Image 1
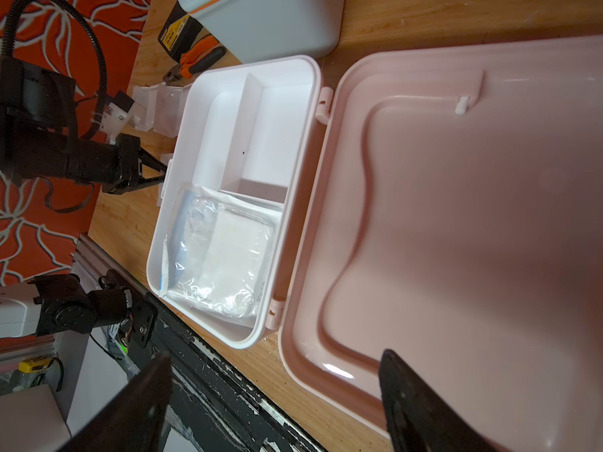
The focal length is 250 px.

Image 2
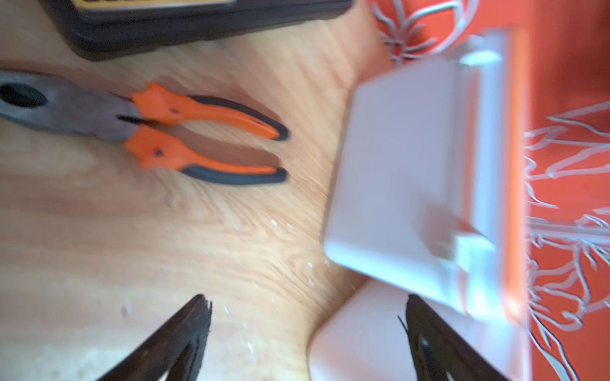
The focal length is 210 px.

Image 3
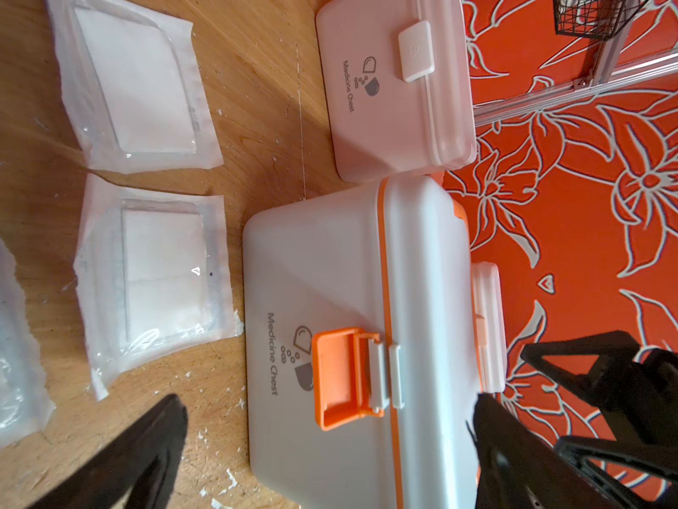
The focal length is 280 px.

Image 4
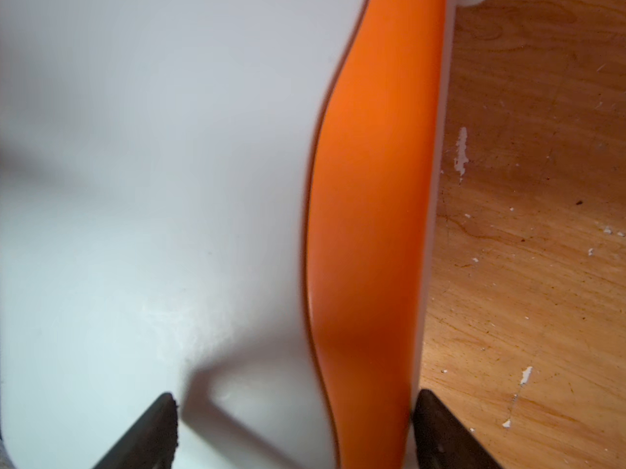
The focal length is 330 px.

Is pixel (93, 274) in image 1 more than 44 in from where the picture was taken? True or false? False.
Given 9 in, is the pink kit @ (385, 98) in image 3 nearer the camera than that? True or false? False.
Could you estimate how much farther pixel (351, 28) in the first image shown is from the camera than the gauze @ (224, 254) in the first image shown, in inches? ~4.0 in.
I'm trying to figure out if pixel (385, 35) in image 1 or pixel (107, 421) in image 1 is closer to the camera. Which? Pixel (107, 421) in image 1.
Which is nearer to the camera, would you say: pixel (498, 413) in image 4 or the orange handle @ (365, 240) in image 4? The orange handle @ (365, 240) in image 4.
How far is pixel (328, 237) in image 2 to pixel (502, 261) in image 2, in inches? ~5.3 in.
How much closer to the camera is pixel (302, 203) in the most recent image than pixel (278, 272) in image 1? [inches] 4.6 in.
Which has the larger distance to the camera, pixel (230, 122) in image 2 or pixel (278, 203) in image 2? Pixel (278, 203) in image 2.
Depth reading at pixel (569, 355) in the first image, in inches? ~5.6 in.
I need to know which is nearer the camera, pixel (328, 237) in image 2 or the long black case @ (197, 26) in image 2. The long black case @ (197, 26) in image 2.
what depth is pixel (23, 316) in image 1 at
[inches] ~12.7 in.
